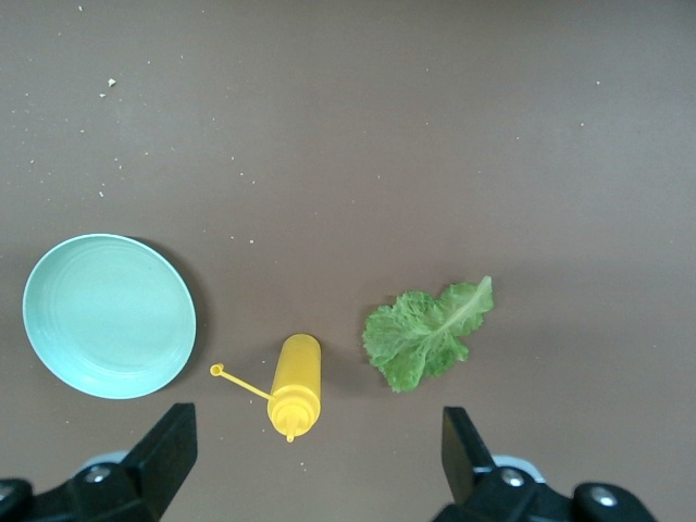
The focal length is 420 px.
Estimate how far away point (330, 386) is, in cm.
52.4
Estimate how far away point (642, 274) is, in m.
0.495
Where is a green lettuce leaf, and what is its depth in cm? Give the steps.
Pixel: (411, 336)
Edge pixels: (370, 361), (491, 298)
Apparent size = √((491 − 370)² + (361 − 298)²) = 136 px
True size ≈ 15.9 cm
Depth = focal length × true size ÷ apparent size = 420 × 15.9 ÷ 136 = 49.1 cm
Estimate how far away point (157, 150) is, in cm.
47.0
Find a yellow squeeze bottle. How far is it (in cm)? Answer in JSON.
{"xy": [296, 392], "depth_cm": 37.4}
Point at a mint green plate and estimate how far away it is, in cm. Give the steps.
Pixel: (110, 314)
Edge pixels: (24, 316), (195, 316)
Apparent size = 195 − 24 = 171 px
True size ≈ 19.9 cm
Depth = focal length × true size ÷ apparent size = 420 × 19.9 ÷ 171 = 48.9 cm
